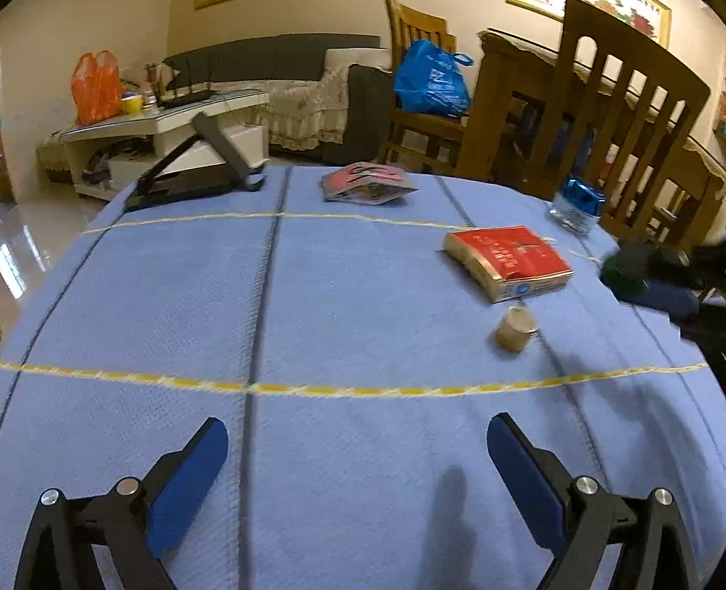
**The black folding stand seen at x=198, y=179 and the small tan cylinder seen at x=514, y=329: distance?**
approximately 30.5 cm

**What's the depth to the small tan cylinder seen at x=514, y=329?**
approximately 16.0 cm

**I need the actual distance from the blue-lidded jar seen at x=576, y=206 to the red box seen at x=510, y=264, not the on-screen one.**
approximately 21.1 cm

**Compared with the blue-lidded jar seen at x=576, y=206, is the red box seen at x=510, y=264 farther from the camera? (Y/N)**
N

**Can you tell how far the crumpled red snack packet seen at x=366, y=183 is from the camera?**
approximately 27.4 cm

